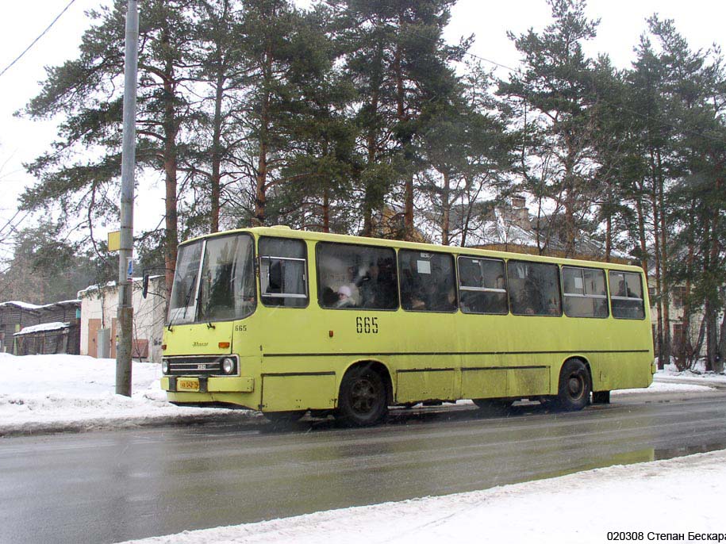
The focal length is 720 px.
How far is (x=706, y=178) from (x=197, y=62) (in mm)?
25036

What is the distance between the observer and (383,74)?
2764cm

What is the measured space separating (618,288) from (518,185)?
1322 centimetres

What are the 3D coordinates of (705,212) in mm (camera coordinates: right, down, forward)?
(16246, -2838, 34009)

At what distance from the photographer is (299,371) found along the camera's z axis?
11093 millimetres

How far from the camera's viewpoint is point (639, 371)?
17.1 metres

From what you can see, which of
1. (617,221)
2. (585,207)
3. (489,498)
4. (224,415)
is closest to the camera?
(489,498)

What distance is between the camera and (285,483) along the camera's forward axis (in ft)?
22.4

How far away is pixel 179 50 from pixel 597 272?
13072 millimetres

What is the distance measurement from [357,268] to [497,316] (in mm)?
3549

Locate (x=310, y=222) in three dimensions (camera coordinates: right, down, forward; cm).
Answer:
(-177, -167, 2433)

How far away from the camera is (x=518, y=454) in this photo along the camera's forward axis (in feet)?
28.6

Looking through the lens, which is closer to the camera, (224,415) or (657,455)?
(657,455)

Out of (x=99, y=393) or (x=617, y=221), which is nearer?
(x=99, y=393)

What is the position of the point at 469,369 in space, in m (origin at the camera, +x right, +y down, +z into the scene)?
(2.00, 1.83, 13.53)

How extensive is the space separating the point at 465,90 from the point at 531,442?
21604 mm

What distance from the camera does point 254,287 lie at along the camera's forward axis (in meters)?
10.8

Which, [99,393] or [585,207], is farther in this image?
[585,207]

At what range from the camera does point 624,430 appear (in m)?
11.3

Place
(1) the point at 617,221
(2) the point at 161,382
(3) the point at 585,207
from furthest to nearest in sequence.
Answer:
1. (1) the point at 617,221
2. (3) the point at 585,207
3. (2) the point at 161,382

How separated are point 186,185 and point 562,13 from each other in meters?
21.1

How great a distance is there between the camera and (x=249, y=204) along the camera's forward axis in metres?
24.1

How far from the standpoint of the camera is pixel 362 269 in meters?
12.2
